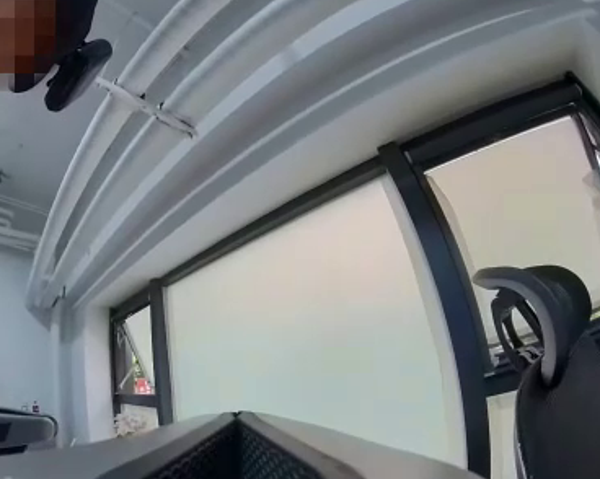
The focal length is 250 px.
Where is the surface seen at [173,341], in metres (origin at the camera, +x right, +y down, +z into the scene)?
(-0.849, 0.679, 1.421)

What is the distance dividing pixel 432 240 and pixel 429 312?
0.254 metres

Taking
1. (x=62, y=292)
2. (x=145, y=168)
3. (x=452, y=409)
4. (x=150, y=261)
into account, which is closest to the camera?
(x=452, y=409)

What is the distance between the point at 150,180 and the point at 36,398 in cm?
273.3

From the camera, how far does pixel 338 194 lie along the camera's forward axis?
3.787 feet

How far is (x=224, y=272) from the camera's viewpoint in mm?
1376

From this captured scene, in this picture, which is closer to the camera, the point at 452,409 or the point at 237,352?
the point at 452,409

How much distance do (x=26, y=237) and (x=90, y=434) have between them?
2348 millimetres

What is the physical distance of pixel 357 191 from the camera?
3.750 feet

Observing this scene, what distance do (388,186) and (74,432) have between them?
3.364 m

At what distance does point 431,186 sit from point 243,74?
0.773 metres

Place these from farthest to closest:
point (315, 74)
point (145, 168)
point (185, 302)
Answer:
point (185, 302) → point (145, 168) → point (315, 74)

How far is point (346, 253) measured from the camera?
3.529ft

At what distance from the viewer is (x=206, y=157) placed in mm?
1119

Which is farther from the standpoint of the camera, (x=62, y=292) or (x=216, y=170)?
(x=62, y=292)

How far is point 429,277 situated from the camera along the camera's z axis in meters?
0.881

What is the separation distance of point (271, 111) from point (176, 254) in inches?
37.45

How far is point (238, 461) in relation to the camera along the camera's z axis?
0.077m

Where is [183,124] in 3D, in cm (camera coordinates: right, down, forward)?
(-44.0, -48.2, 90.5)

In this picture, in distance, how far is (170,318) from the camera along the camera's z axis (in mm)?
1503

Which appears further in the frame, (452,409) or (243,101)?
(243,101)

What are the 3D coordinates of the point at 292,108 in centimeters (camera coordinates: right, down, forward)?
(-1.4, -53.4, 99.3)

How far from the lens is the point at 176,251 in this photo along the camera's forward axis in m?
1.336
